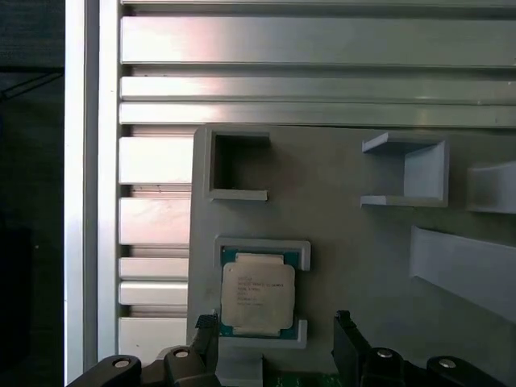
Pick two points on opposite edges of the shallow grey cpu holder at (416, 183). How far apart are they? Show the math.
Actual size ≈ 3.8 cm
Edge pixels: (404, 206), (405, 133)
Size in the image = √((405 − 404)² + (206 − 133)²) = 73 px
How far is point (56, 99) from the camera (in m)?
1.07
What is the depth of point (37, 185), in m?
1.06
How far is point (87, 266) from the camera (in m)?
0.21
